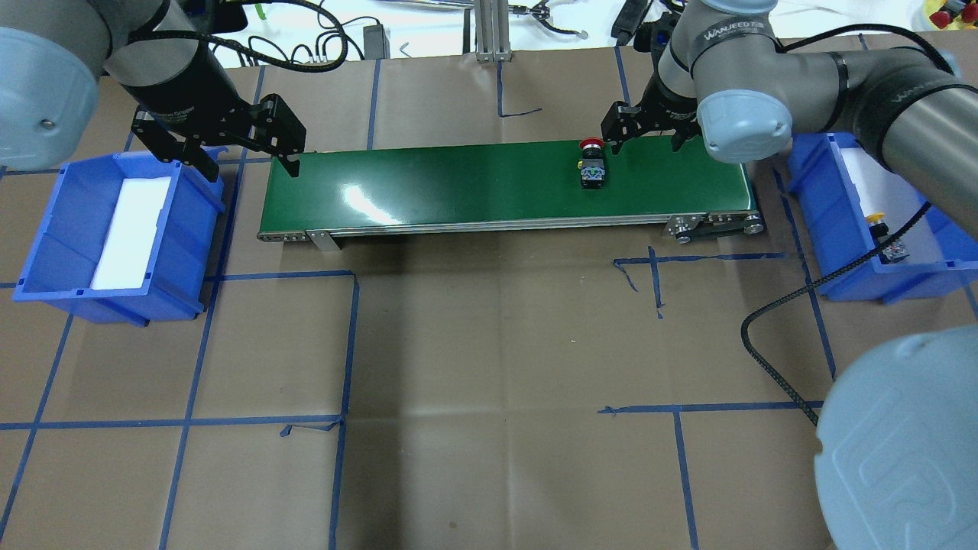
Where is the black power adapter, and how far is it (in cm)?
(377, 43), 121.0 cm
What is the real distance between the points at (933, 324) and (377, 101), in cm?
101.1
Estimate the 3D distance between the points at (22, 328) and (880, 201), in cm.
143.0
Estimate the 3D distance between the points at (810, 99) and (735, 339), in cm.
43.7
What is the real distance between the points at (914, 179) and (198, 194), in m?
0.946
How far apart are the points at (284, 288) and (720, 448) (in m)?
0.718
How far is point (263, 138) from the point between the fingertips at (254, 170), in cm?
7.6
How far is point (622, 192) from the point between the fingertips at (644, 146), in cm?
8.6
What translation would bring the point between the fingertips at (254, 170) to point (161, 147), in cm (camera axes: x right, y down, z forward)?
-6.3, -1.1, -6.4
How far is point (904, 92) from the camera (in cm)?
43.6
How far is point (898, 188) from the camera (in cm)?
87.0
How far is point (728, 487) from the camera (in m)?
0.733
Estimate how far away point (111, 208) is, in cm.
93.1
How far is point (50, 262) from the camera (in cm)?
81.0
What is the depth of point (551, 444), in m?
0.767
